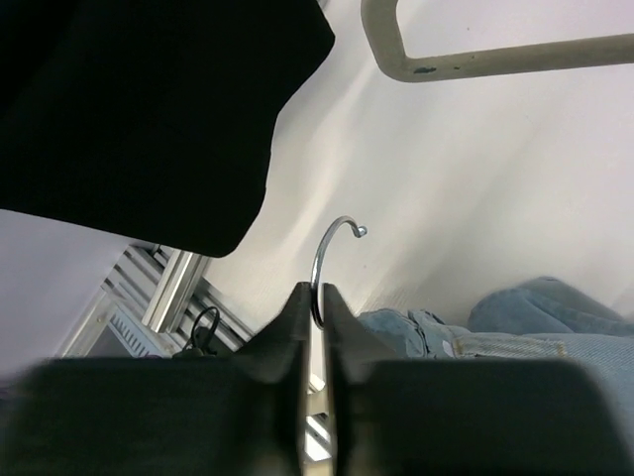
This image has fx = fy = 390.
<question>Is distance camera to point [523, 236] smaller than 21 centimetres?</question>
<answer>No.</answer>
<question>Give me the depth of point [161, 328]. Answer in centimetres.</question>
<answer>57.9 centimetres.</answer>
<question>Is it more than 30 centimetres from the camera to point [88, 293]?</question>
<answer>Yes.</answer>
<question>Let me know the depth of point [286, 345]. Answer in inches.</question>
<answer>The depth is 3.4 inches.</answer>
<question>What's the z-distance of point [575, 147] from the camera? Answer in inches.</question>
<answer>Roughly 18.5 inches from the viewpoint.</answer>
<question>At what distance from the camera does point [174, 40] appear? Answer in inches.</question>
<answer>I'd estimate 10.8 inches.</answer>
